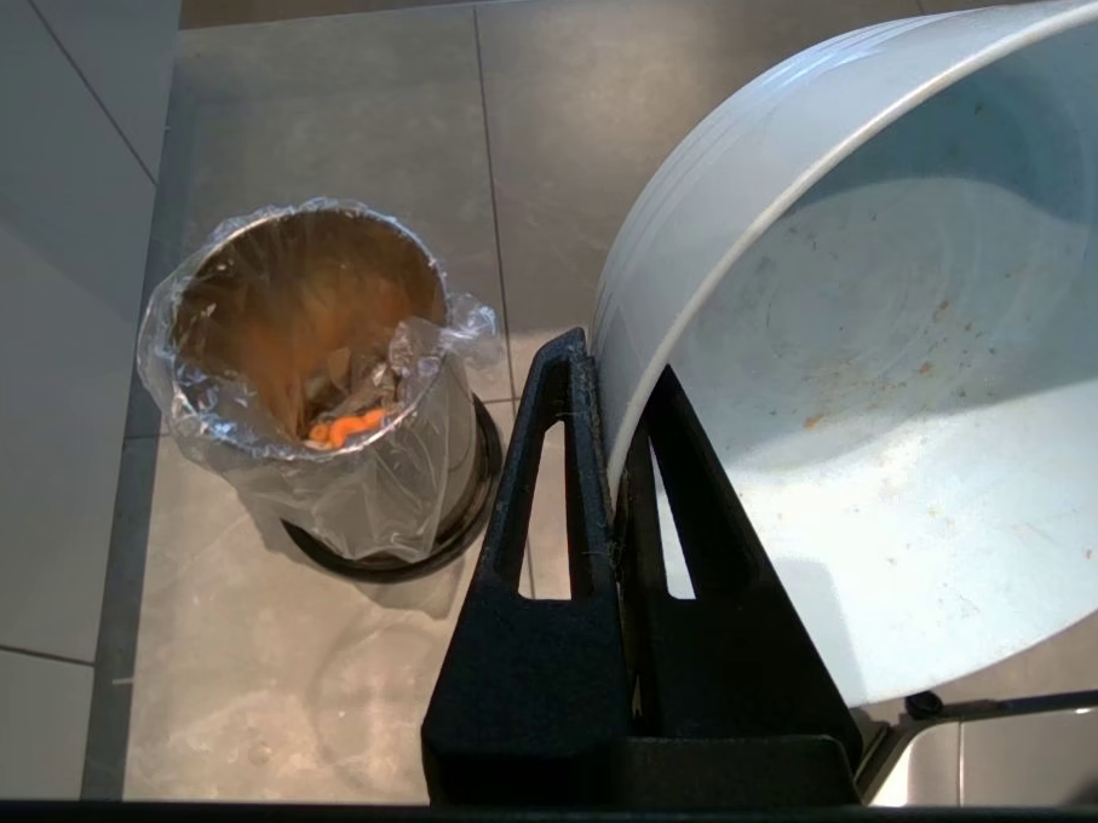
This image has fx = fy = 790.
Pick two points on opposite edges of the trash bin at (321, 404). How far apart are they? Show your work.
Physical size ≈ 21.0 cm
Endpoints: (241, 499), (440, 266)
Size in pixels = sqrt((440 - 241)^2 + (499 - 266)^2) = 306 px
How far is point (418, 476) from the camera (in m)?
0.520
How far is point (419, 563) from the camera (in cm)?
75.3
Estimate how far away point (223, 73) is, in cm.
100.8
